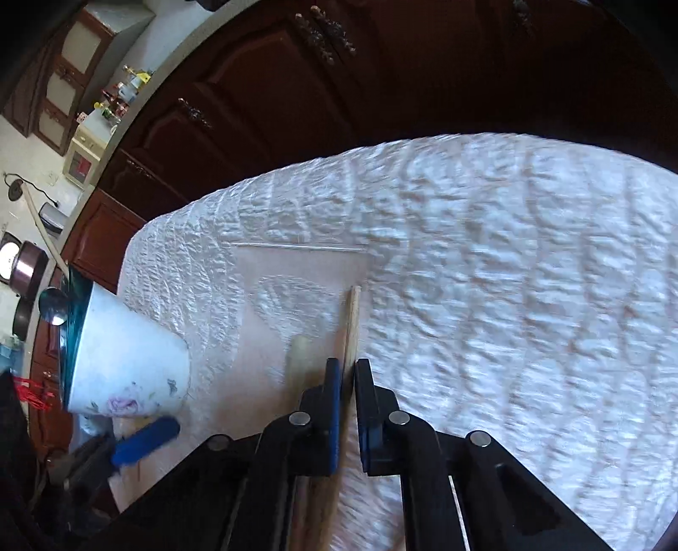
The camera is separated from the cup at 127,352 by 14.6 cm.
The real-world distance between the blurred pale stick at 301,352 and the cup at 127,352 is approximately 13.9 cm.
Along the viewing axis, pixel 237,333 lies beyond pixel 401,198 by 7.2 cm.
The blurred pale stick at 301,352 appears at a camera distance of 15.0 cm.
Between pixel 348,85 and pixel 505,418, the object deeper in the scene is pixel 348,85.
